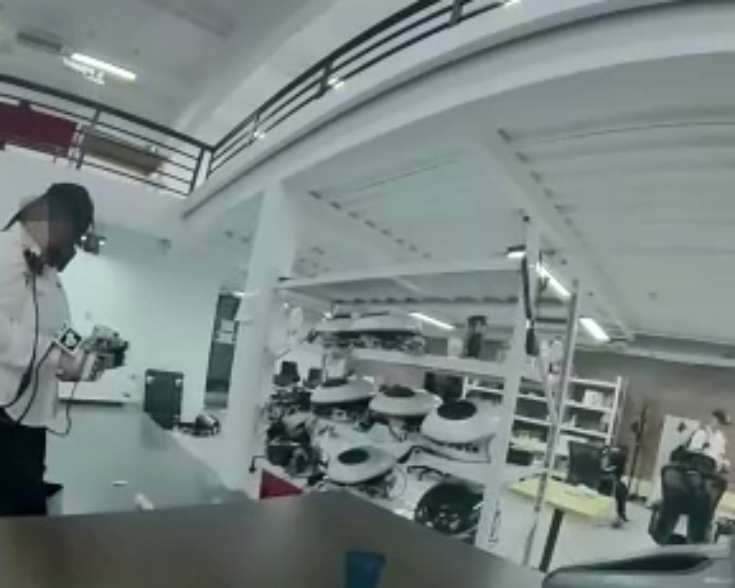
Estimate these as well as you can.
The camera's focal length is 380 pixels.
Operator: How much distance separates the camera from the spot at pixel (354, 546)?
A) 0.3 metres
B) 0.5 metres
Robot: B
Operator: The spot at pixel (731, 390) is how far from the spot at pixel (400, 296)?
A) 8.5 metres
B) 4.5 metres
Robot: B
Operator: In this photo, does the spot at pixel (309, 82) lie less than 5 metres from the point the shot was taken from?
A) No
B) Yes
Robot: B
Operator: If I drew a straight line from the spot at pixel (446, 530) to the spot at pixel (103, 286), how long would it be?
A) 5.3 metres
B) 11.7 metres
C) 25.7 metres
D) 56.3 metres
Robot: A
Operator: Looking at this photo, what's the depth of the spot at pixel (731, 390)?
A) 2.1 metres
B) 5.9 metres
C) 3.5 metres
Robot: C
Operator: If I'm looking through this camera, how far away is the spot at pixel (103, 286)?
A) 4.8 metres
B) 7.3 metres
C) 3.2 metres
Robot: A
Operator: Please tell me the depth of the spot at pixel (400, 296) as seen from the camera.
A) 24.5 metres
B) 2.5 metres
C) 5.3 metres
D) 11.4 metres
Robot: B
